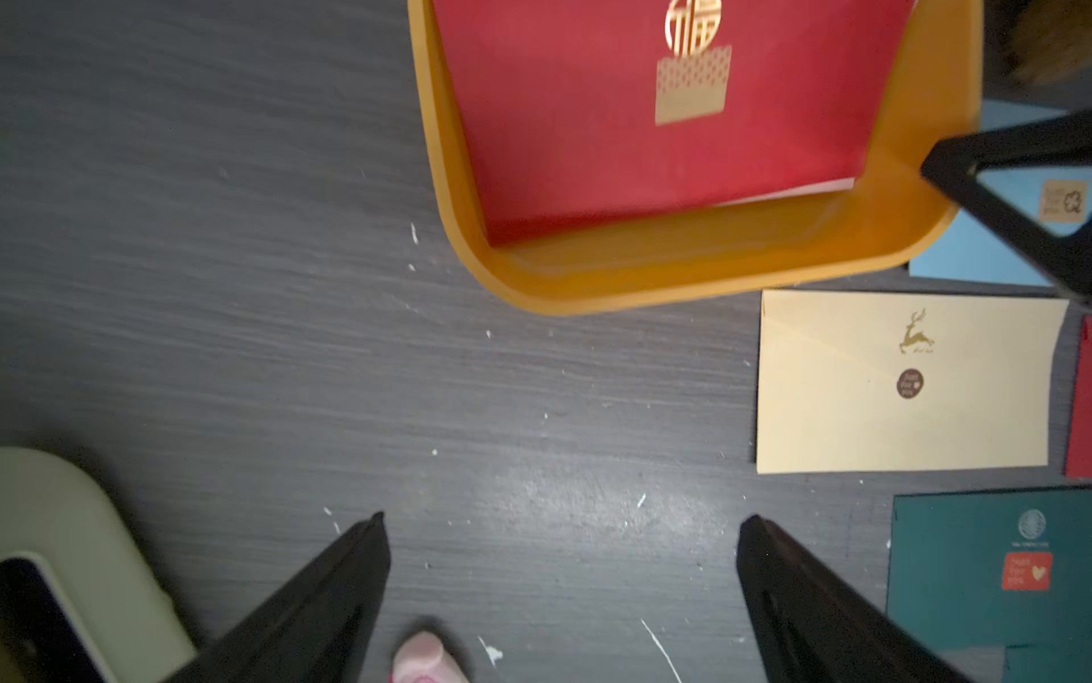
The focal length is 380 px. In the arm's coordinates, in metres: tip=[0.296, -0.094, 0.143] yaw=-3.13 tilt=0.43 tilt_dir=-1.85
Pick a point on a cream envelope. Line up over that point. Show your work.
Cream envelope: at (900, 380)
Where the gripper would land: (524, 408)
Error right in the image ≈ 0.247 m
Error up in the image ≈ 0.009 m
Image right, in the arm's axes = (cos(yaw), sin(yaw)) = (cos(-3.13), sin(-3.13)) = (-1.000, -0.012)
Image up, in the arm's axes = (-sin(yaw), cos(yaw)) = (0.012, -1.000)
Move = error right × image right + error up × image up = 0.247 × (-1.000, -0.012) + 0.009 × (0.012, -1.000) = (-0.247, -0.012) m
Target = tip + move = (0.296, -0.094) + (-0.247, -0.012) = (0.049, -0.106) m
Length of the move = √((-0.247)² + (-0.012)²) = 0.247 m
Lined up to begin with (within 0.02 m)? 0.247 ≥ 0.02, so no
